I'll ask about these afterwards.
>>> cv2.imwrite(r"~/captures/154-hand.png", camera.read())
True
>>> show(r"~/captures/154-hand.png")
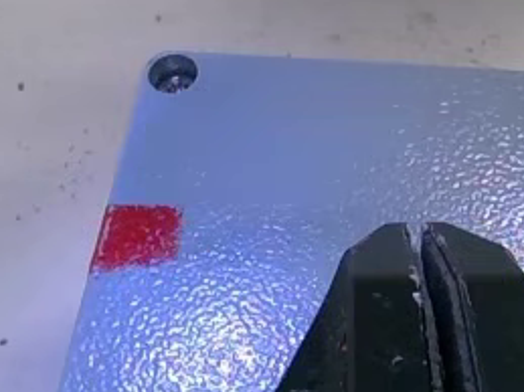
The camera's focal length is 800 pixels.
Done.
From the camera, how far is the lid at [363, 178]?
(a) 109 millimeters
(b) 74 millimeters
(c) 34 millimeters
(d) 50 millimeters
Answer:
(a) 109 millimeters
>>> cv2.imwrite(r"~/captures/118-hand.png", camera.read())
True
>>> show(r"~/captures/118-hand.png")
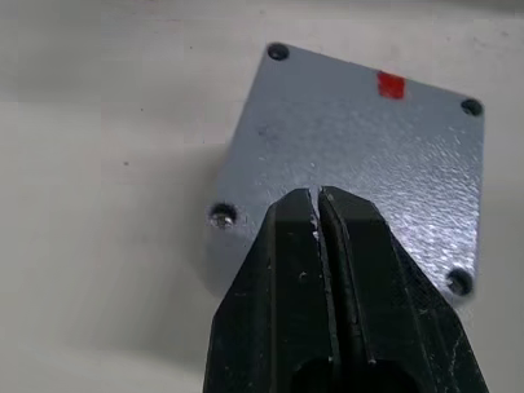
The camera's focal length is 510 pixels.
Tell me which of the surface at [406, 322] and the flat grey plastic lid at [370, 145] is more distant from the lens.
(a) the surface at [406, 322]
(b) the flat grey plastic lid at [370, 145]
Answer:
(b) the flat grey plastic lid at [370, 145]
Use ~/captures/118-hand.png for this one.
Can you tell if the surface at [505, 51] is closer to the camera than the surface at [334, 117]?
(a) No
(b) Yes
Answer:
(a) No
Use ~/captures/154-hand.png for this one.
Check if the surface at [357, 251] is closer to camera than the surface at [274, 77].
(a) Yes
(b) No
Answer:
(a) Yes
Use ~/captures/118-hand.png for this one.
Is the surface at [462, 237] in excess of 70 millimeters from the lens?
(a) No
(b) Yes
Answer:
(b) Yes
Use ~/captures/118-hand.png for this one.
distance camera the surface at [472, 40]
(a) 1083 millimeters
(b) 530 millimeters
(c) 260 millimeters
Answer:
(c) 260 millimeters
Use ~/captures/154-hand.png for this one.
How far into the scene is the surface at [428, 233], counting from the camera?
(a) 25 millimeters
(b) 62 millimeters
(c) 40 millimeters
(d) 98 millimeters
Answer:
(d) 98 millimeters
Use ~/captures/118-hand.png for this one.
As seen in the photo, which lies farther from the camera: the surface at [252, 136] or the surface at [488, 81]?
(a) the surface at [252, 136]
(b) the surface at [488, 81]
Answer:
(b) the surface at [488, 81]
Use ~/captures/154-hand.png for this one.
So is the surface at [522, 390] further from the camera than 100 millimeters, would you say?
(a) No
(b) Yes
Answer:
(a) No
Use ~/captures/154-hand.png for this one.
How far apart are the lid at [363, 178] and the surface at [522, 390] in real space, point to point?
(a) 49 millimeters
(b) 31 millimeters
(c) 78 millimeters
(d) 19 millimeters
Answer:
(a) 49 millimeters
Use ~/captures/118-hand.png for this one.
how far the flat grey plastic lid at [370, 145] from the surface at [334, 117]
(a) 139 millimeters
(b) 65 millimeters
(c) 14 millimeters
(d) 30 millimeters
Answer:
(c) 14 millimeters
